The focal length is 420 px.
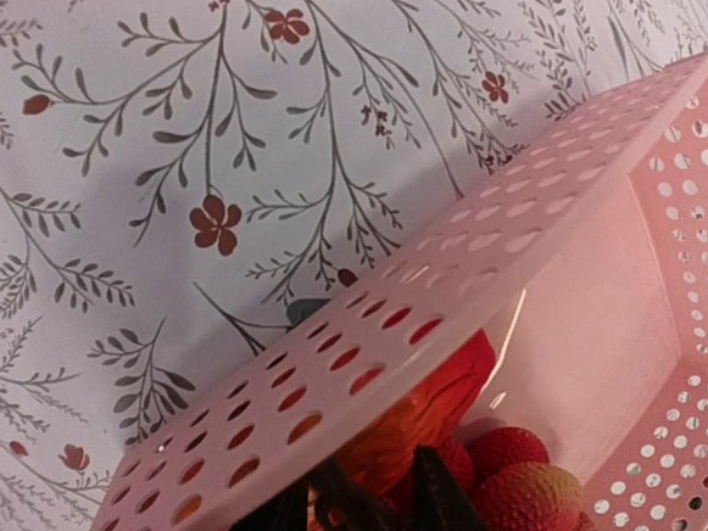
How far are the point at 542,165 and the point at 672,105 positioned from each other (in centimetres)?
4.5

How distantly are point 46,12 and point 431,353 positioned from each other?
167 mm

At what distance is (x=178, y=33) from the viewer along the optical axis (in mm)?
120

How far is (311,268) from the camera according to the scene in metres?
0.143

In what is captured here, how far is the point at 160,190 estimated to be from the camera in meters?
0.125

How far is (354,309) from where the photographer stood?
11.4 cm

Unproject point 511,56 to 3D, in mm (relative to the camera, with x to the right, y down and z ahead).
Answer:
(71, -94, 161)

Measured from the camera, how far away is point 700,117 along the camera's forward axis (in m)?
0.132

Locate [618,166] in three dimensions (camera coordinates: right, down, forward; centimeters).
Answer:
(5.9, -2.2, 7.7)

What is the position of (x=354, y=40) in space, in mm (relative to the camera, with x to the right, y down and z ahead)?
(0, -84, 139)

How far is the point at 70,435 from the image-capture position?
0.120 m

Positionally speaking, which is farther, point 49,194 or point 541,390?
point 541,390

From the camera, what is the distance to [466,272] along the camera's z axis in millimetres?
83

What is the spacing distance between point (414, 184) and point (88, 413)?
0.147 meters

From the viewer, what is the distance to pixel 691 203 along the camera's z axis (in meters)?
0.164

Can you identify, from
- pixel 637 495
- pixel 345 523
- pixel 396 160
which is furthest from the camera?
pixel 637 495

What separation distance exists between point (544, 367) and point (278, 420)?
144 millimetres

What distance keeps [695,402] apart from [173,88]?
31.0 centimetres

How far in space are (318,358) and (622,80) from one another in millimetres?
225

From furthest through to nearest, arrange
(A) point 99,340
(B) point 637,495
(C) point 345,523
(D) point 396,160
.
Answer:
1. (B) point 637,495
2. (D) point 396,160
3. (A) point 99,340
4. (C) point 345,523

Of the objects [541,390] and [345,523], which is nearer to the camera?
[345,523]

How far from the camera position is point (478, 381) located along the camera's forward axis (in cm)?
12.2

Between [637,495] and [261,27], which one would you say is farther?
[637,495]
